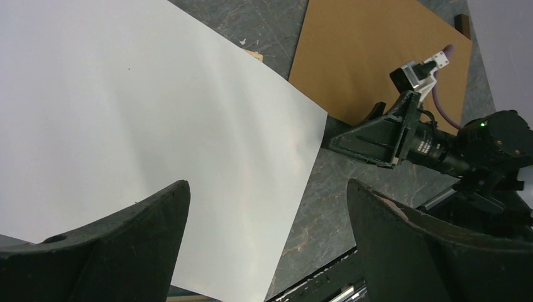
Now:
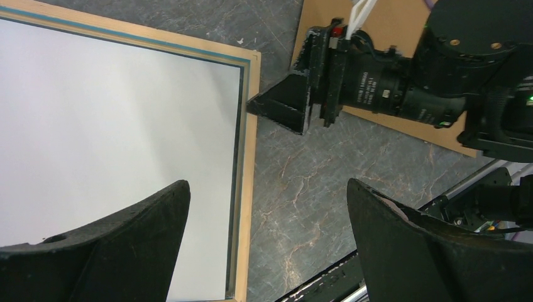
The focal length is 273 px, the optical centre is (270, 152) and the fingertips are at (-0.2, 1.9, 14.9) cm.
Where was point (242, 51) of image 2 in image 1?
[245, 51]
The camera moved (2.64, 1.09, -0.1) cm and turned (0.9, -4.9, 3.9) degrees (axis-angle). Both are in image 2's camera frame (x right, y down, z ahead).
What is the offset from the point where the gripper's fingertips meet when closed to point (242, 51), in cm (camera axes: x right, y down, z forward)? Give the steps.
In image 1: (245, 51)
Lens distortion: small
Corrected for the turn = (245, 51) rotated by (-0.9, 4.9, -3.9) degrees = (262, 57)
Parallax in x = 262 − 242 = 20 px
Pixels from centre = 262 − 270 = -8 px
Depth = (focal length × move right − pixels from centre × move ahead) ÷ parallax = (273 × 2.64 − (-8) × (-0.1)) ÷ 20 = (720.72 − 0.8) ÷ 20 = 719.92 ÷ 20 = 36.0 cm
Right of the camera = (x − centre x) × depth ÷ focal length = (242 − 270) × 36.0 ÷ 273 = -3.7 cm
Down from the camera = (y − centre y) × depth ÷ focal length = (51 − 152) × 36.0 ÷ 273 = -13.3 cm
From the fingertips = (right, down, depth) − fingertips = (-3.7, -13.3, 36.0) − (-0.2, 1.9, 14.9) = (-3.5, -15.2, 21.1) cm
Between the fingers? no
